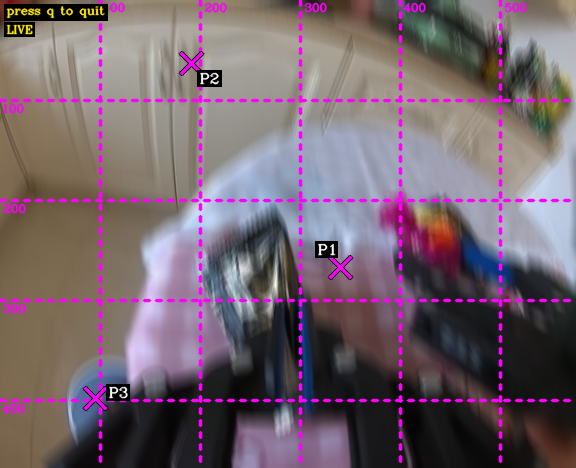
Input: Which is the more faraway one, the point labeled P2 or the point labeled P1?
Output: The point labeled P2
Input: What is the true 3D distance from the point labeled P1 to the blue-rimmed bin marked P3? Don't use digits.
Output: Sixty-eight centimetres
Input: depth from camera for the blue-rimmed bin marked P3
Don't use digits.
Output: Forty-six centimetres
